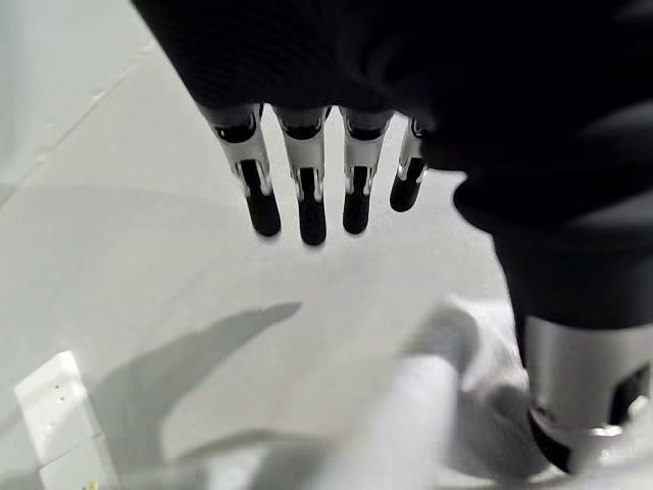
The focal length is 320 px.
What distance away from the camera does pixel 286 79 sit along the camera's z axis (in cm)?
7.0

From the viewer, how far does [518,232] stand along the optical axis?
0.215ft

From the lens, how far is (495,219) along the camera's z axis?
68 mm

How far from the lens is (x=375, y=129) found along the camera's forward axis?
0.119m

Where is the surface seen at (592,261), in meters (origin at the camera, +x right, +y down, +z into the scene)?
(0.052, 0.000, 0.065)

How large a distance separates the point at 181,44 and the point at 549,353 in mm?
117

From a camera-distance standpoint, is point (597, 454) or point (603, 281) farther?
point (597, 454)

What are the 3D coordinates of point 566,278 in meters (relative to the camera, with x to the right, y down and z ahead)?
(0.052, 0.003, 0.071)

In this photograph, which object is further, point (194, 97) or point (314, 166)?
point (314, 166)

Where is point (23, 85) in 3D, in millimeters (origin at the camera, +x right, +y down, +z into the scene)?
(-407, -234, 413)

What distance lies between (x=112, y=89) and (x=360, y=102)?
49.2cm

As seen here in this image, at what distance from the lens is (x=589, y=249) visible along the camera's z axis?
0.061m

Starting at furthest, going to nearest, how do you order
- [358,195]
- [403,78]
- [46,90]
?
[46,90] → [358,195] → [403,78]

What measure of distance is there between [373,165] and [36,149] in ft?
1.722

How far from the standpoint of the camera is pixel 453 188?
254 millimetres

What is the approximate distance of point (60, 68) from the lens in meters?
0.423

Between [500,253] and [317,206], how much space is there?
0.097 m

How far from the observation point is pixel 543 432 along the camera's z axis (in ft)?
0.409

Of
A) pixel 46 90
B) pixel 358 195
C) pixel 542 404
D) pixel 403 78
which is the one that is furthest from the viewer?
pixel 46 90

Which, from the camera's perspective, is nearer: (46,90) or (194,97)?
(194,97)

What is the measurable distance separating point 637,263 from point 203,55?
0.320 feet

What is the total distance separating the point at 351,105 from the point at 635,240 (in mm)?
65

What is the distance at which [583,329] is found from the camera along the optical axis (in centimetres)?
7.9
